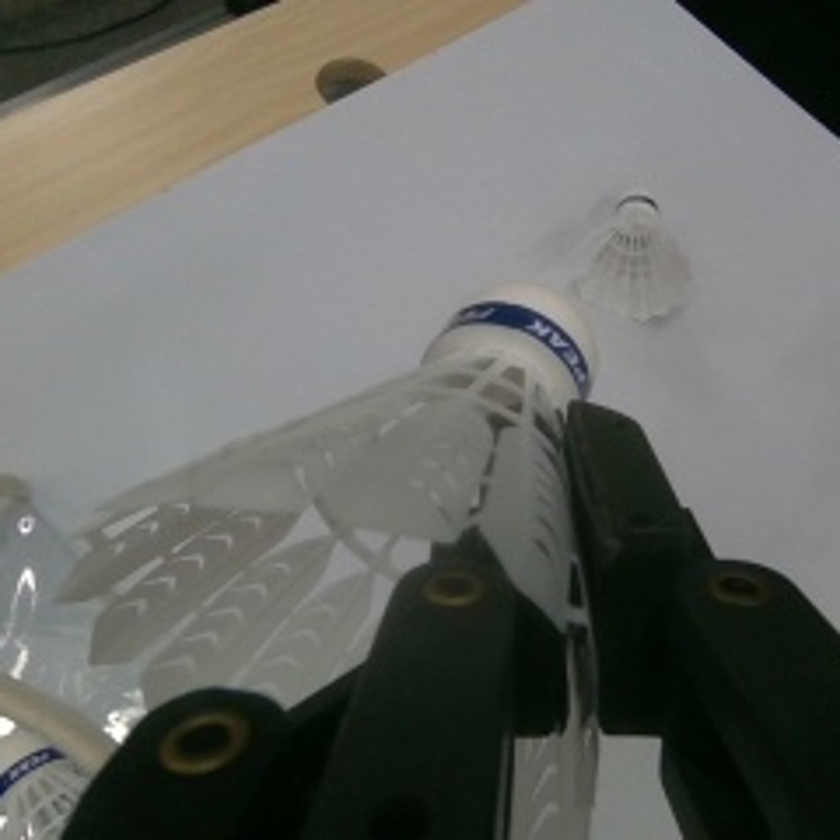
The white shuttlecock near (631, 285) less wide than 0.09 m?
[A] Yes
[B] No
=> A
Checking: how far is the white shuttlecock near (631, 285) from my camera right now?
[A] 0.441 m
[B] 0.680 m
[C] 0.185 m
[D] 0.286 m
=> A
